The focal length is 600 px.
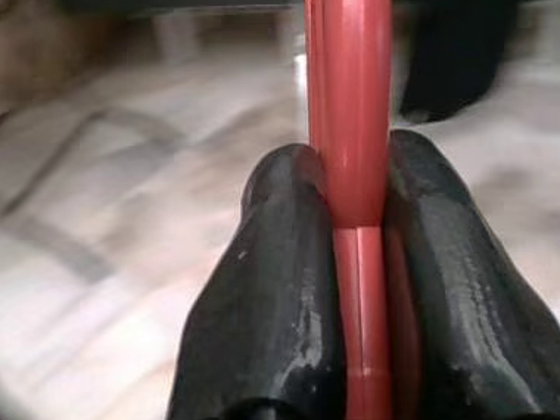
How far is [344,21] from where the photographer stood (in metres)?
0.074

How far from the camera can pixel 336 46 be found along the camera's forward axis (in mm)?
74

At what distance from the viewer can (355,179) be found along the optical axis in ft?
0.246

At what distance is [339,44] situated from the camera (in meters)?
0.073

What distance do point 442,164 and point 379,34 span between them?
1.04 inches

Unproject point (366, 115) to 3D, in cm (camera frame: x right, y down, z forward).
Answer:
(1.0, -1.2, 7.3)

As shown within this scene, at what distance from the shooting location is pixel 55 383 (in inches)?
38.74

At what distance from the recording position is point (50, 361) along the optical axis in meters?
1.018

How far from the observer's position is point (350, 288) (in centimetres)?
7.4

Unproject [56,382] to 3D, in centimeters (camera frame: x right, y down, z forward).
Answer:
(-37.4, 28.8, 98.6)

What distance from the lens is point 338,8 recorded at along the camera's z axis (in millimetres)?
74

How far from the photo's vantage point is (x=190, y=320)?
7.0 centimetres

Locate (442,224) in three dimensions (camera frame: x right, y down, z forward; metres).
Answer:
(0.019, 0.002, 0.072)
